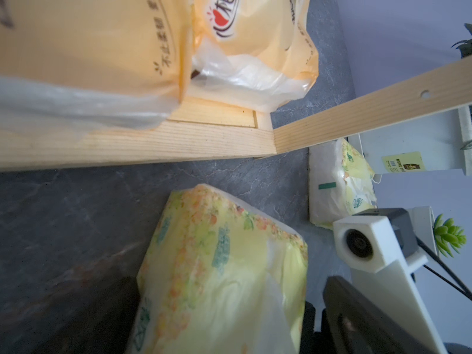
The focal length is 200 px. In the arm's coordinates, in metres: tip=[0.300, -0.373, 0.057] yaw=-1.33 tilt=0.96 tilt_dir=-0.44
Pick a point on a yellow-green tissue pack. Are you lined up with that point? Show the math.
Yellow-green tissue pack: pixel (341, 173)
Where the gripper would land if lowered vertically: (184, 271)
Error right in the image ≈ 0.163 m
Error up in the image ≈ 0.075 m
Image right, in the arm's axes = (cos(yaw), sin(yaw)) = (cos(-1.33), sin(-1.33)) = (0.238, -0.971)
Image up, in the arm's axes = (-sin(yaw), cos(yaw)) = (0.971, 0.238)
Move = error right × image right + error up × image up = 0.163 × (0.238, -0.971) + 0.075 × (0.971, 0.238) = (0.112, -0.140) m
Goal = tip + move = (0.300, -0.373) + (0.112, -0.140) = (0.412, -0.513) m
Length of the move = √(0.112² + (-0.140)²) = 0.179 m
Lined up (within 0.02 m)? 0.179 ≥ 0.02, so no
